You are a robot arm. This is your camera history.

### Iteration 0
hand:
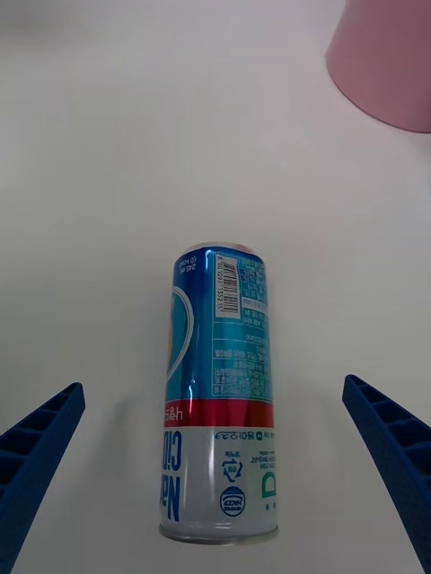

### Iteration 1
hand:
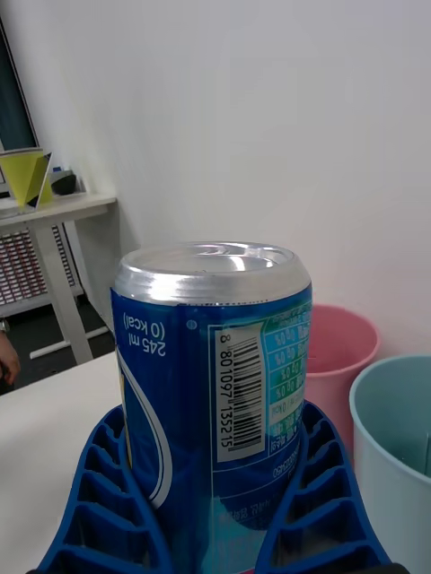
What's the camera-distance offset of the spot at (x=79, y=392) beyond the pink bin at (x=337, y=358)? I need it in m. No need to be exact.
0.26

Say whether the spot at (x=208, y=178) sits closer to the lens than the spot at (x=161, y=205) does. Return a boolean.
True

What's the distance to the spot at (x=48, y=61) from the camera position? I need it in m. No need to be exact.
1.71

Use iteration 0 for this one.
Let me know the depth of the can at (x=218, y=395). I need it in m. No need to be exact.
0.15

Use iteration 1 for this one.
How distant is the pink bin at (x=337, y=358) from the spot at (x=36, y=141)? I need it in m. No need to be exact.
3.06

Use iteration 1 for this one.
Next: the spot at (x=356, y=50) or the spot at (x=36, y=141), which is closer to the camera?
spot at (x=356, y=50)

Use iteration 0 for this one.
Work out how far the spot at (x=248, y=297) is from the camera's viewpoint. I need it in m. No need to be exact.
0.17

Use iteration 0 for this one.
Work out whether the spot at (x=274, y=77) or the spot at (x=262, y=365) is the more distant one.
spot at (x=274, y=77)

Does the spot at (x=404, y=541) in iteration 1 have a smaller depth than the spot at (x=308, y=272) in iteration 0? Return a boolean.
False

